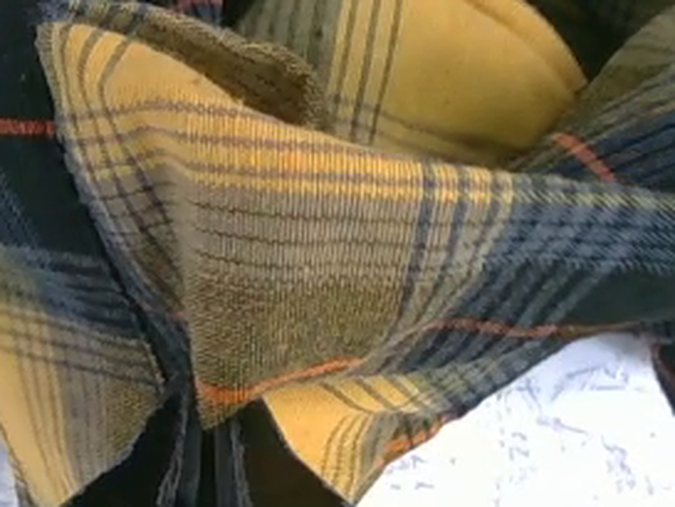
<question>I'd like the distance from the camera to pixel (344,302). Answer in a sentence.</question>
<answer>Seen from the camera, pixel (344,302) lies at a depth of 4.8 inches.</answer>
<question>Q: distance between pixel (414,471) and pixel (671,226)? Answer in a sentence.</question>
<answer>The actual distance between pixel (414,471) and pixel (671,226) is close to 5.4 inches.</answer>
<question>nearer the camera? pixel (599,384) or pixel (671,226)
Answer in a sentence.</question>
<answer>Of pixel (599,384) and pixel (671,226), nearest the camera position is pixel (671,226).</answer>
